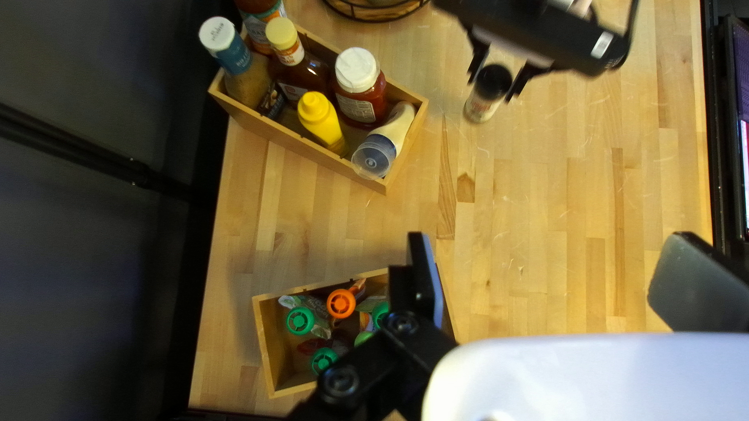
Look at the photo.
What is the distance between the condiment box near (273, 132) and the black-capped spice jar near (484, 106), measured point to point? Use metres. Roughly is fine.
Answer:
0.30
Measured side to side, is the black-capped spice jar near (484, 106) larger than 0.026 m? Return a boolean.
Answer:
True
